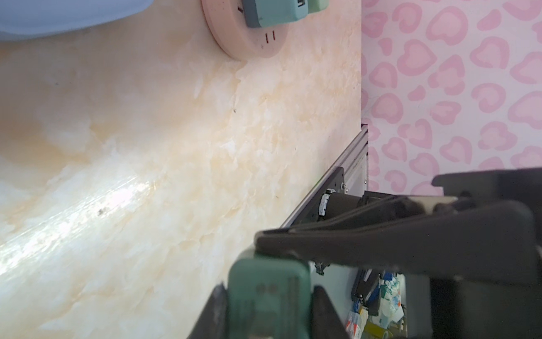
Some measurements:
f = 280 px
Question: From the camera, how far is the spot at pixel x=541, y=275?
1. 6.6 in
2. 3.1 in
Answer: 2. 3.1 in

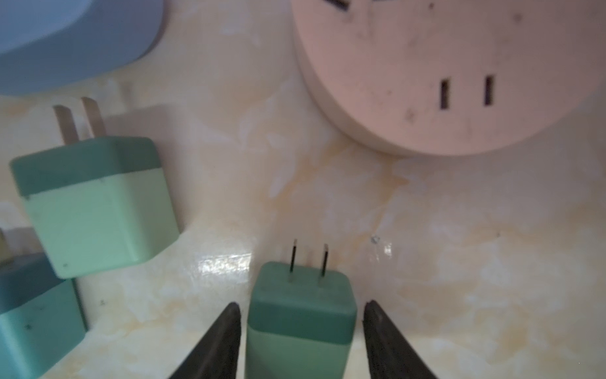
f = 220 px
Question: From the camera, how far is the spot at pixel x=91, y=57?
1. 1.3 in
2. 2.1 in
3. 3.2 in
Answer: 3. 3.2 in

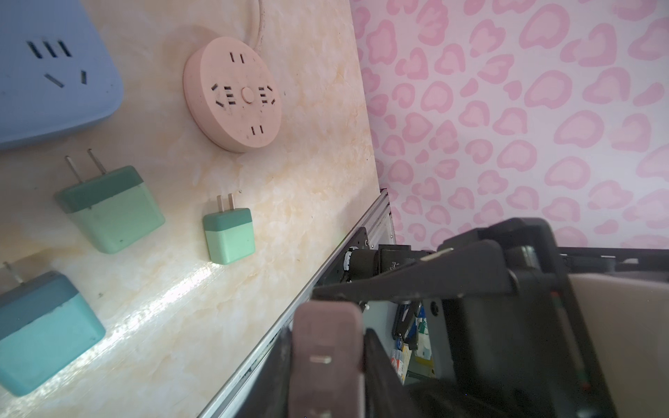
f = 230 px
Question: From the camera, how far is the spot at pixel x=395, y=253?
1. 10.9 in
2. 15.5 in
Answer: 2. 15.5 in

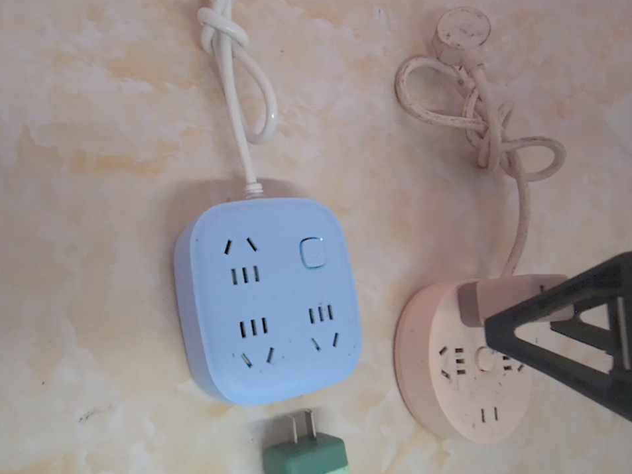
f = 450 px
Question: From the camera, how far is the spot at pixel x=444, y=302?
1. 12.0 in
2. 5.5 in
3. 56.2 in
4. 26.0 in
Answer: 1. 12.0 in

